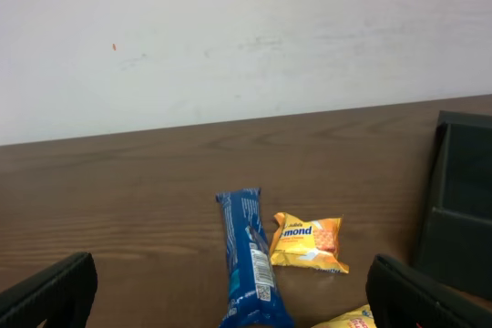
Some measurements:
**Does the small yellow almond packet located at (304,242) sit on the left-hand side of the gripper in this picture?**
no

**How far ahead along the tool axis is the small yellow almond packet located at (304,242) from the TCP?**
approximately 147 millimeters

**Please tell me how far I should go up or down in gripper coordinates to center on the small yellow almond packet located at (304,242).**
116 millimeters down

